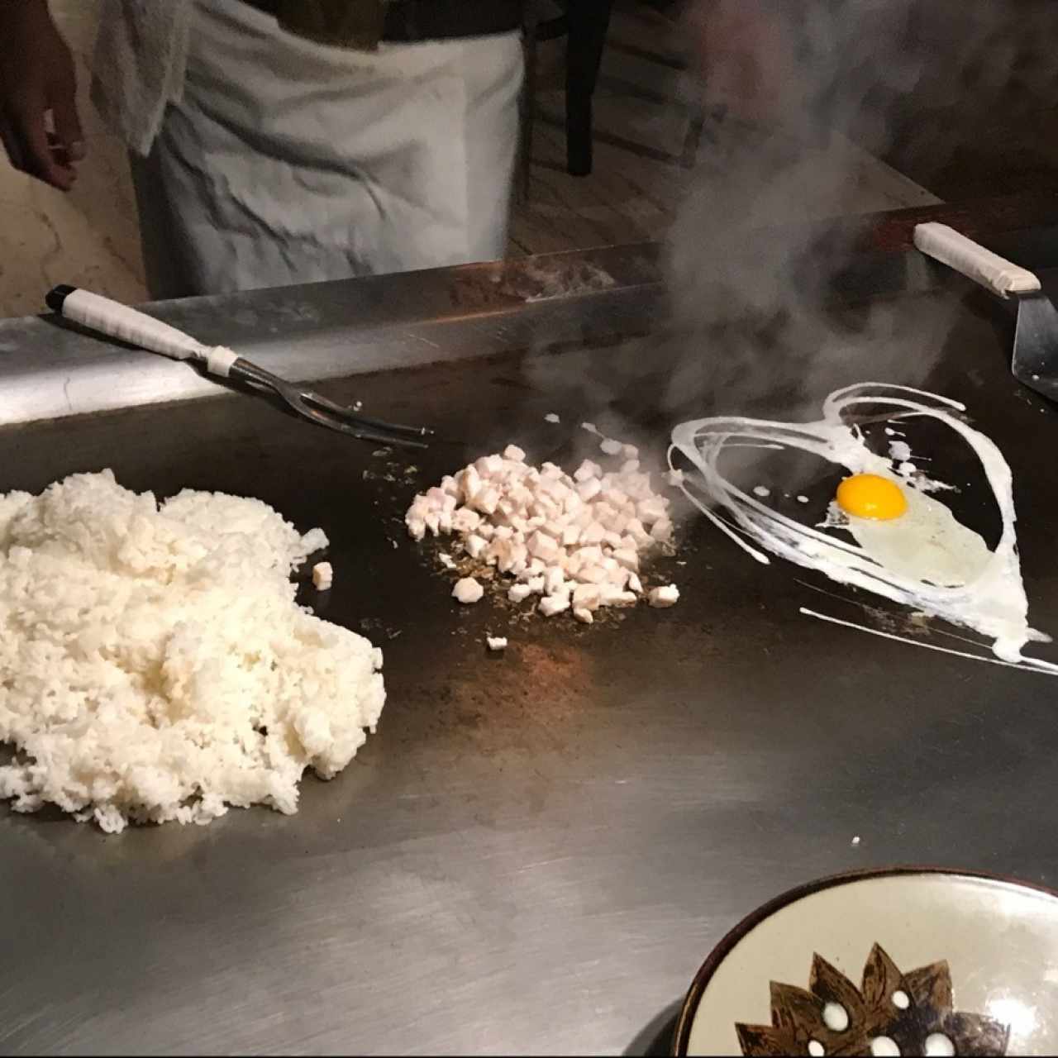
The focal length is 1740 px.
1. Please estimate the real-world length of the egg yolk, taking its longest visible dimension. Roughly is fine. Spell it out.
four centimetres
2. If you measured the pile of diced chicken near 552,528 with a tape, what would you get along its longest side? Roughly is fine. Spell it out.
fifteen centimetres
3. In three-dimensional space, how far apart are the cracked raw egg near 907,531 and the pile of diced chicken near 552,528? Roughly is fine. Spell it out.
twenty-two centimetres
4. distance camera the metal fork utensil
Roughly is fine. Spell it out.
one hundred eight centimetres
